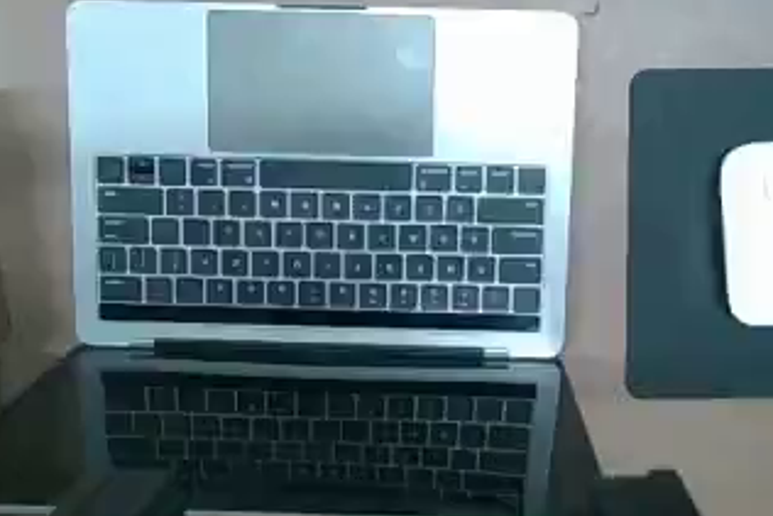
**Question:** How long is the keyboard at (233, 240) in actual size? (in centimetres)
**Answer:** About 27.2 centimetres.

